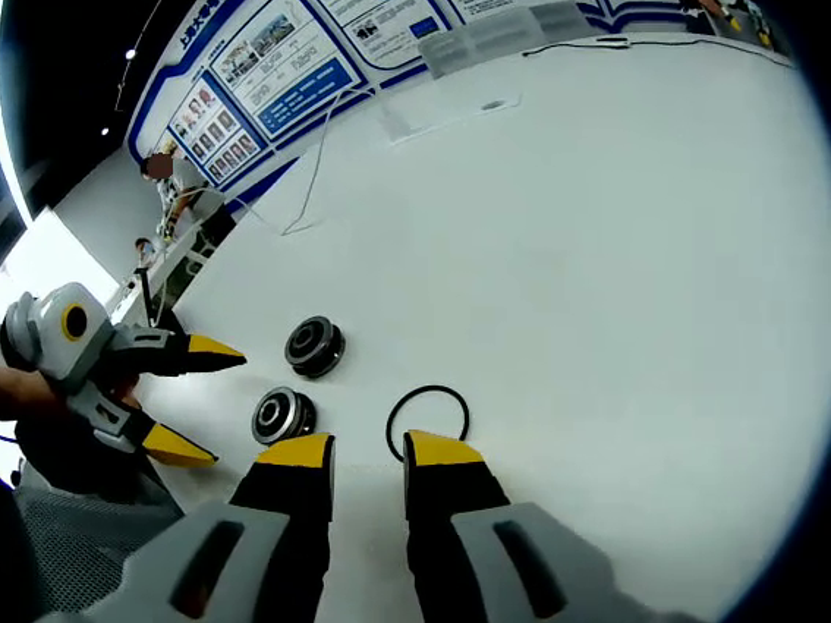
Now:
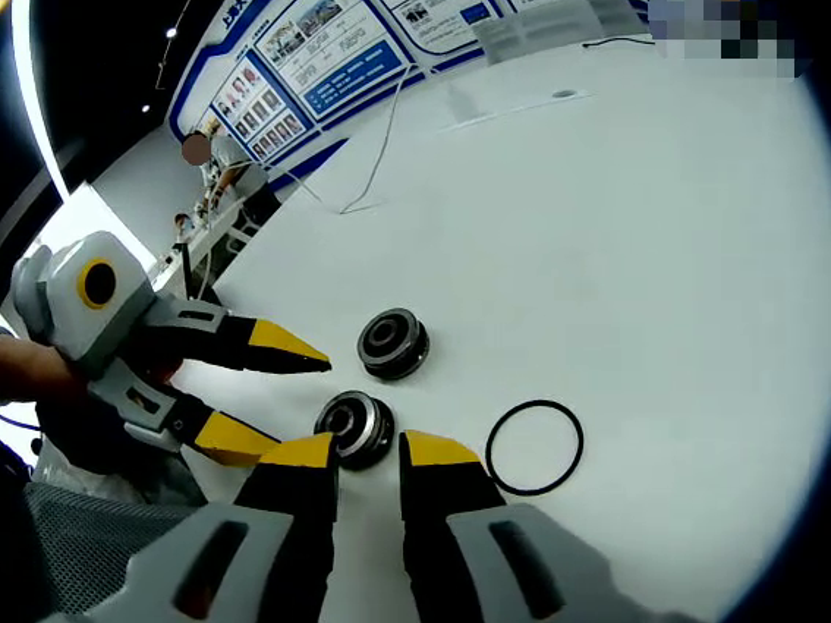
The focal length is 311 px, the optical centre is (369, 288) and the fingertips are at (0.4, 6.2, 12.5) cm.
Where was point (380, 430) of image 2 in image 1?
[302, 419]
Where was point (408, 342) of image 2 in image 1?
[323, 343]
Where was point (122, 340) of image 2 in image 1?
[94, 363]
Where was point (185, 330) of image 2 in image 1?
[141, 349]
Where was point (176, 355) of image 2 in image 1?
[134, 371]
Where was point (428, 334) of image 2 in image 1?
[344, 336]
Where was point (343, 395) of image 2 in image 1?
[273, 391]
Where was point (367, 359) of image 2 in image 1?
[292, 360]
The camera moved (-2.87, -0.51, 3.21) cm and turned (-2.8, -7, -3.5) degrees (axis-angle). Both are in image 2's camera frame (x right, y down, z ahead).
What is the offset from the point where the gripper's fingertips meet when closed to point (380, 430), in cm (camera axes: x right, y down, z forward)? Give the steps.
Same point in image 1: (302, 419)
Lens distortion: too large to triangulate
Depth by eye ≈ 14.6 cm
Right of the camera ≈ 0.6 cm
Down from the camera ≈ 7.2 cm
Offset = (right, down, depth) − fingertips = (0.6, 7.2, 14.6) − (0.4, 6.2, 12.5) = (0.2, 1.0, 2.1) cm
Between the fingers? no
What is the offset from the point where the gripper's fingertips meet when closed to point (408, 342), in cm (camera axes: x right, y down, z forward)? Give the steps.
Same point in image 1: (323, 343)
Lens distortion: small
Corrected for the turn = (323, 343) rotated by (2.8, 7, 3.5) degrees = (359, 325)
Disparity in x = 359 − 408 = -49 px
Pixels from centre = 359 − 369 = -10 px
Depth = (focal length × move right − pixels from centre × move ahead) / disparity = (311 × (-2.87) − (-10) × 3.21) / (-49) = (-892.57 − (-32.1)) / (-49) = -860.47 / (-49) = 17.6 cm
Right of the camera = (x − centre x) × depth / focal length = (408 − 369) × 17.6 / 311 = 2.2 cm
Down from the camera = (y − centre y) × depth / focal length = (342 − 288) × 17.6 / 311 = 3.1 cm
Offset = (right, down, depth) − fingertips = (2.2, 3.1, 17.6) − (0.4, 6.2, 12.5) = (1.8, -3.1, 5.1) cm
Between the fingers? no
